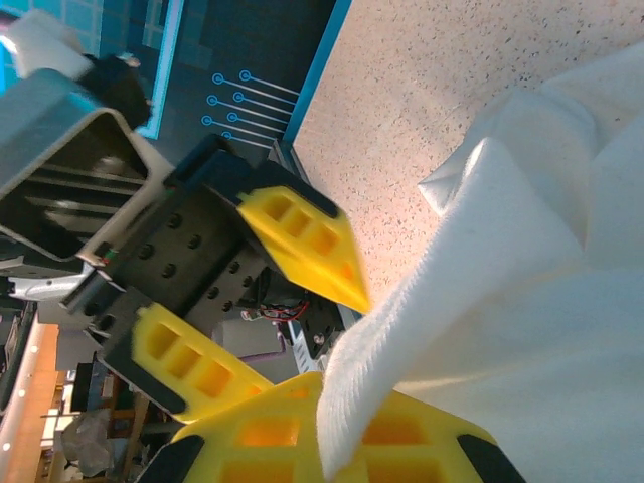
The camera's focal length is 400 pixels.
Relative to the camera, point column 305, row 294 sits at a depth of 49.0 cm.
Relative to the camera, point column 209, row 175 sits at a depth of 16.4 cm.
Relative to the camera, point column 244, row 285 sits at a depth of 20.4 cm.
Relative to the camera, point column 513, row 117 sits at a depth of 26.0 cm.
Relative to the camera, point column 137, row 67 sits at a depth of 57.3 cm.
